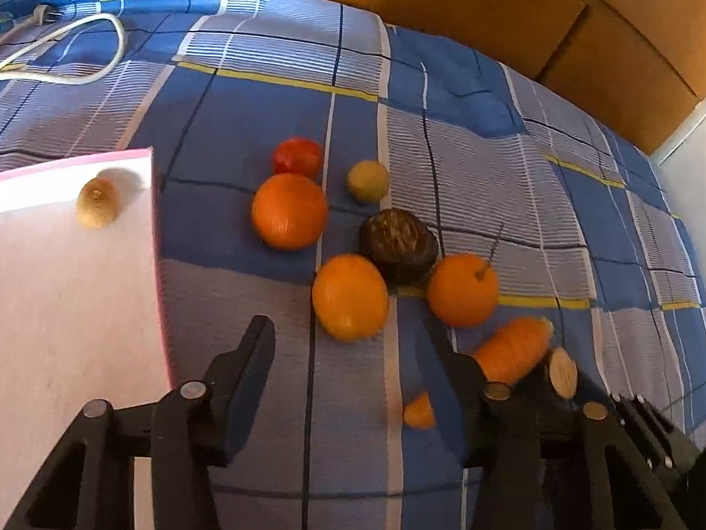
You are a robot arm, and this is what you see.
Q: The small kiwi-like fruit at [97, 201] vs the orange at [350, 298]: which is smaller in real life?
A: the small kiwi-like fruit
Q: The small kiwi-like fruit at [97, 201] doesn't move. Which way, right or left, does the dark brown fruit at [399, 243] need to travel in the image to reach it?
A: left
Q: Find the orange at [350, 298] in the image. Is the small kiwi-like fruit at [97, 201] to the right or left of it?
A: left
Q: From what you can see, is the small yellow-green fruit at [367, 180] too wide to fit between fingers opened to 0.014 meters? Answer yes or no.
A: yes
Q: So if the dark brown fruit at [399, 243] were to go to where the red tomato at [298, 158] is, what's that move in the camera's left/right, up/down and forward/back? I need it in m. Roughly is fine.
A: left 0.05 meters, then up 0.05 meters, then forward 0.01 meters
